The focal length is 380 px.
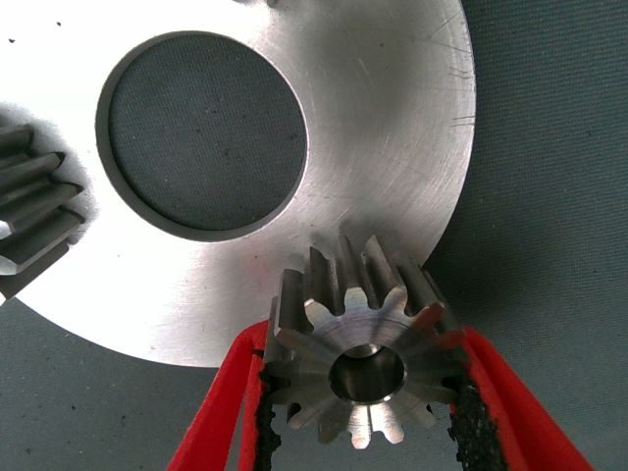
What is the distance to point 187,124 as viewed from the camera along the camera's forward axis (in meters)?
0.098

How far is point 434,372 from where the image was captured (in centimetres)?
7.8

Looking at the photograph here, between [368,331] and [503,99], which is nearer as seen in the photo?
[368,331]

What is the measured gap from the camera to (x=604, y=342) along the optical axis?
14.4 cm

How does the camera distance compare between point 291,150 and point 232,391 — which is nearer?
point 232,391

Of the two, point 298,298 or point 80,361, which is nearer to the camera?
point 298,298

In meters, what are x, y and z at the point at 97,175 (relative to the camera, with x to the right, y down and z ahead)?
(-0.055, -0.016, 0.094)

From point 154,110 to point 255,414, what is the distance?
75 mm

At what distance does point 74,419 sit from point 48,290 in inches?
2.27

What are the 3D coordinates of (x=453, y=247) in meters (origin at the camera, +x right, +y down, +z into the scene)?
(0.042, 0.002, 0.121)

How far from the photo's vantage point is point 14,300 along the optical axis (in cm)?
11.1

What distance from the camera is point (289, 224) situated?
10.4 cm

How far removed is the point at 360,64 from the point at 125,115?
59 mm

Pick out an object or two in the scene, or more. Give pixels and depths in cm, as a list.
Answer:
- smaller gear (357,368): 8.4 cm
- plate (392,147): 9.8 cm

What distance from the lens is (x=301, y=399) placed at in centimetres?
7.9

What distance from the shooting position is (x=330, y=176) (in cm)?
10.0

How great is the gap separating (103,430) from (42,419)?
0.065 feet

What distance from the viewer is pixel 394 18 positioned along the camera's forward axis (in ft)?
0.285
